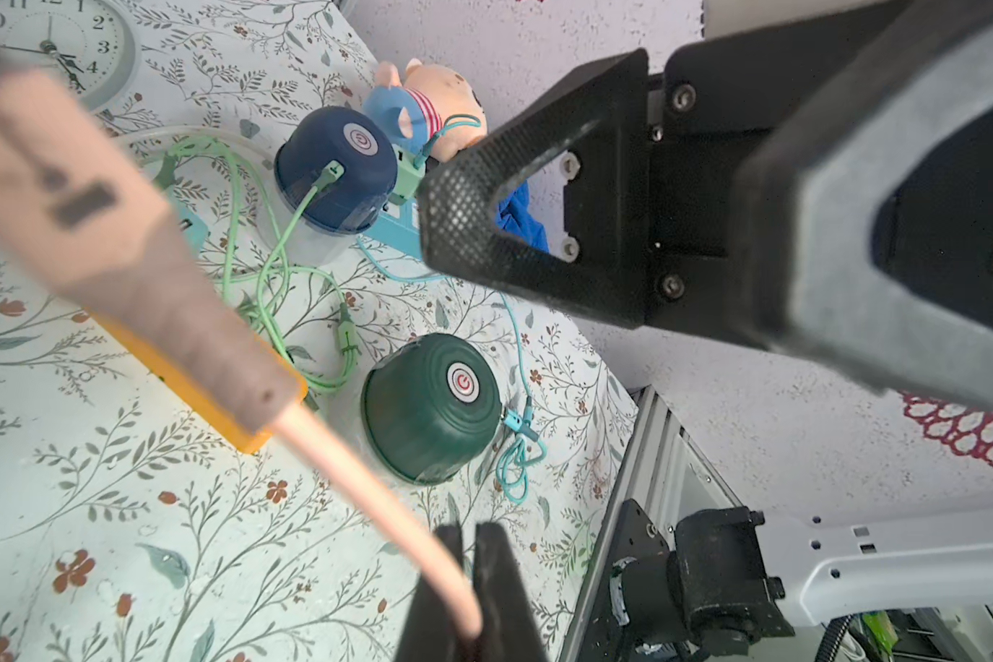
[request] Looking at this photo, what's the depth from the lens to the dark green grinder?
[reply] 0.293 m.
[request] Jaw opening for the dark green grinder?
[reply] 0.089 m.
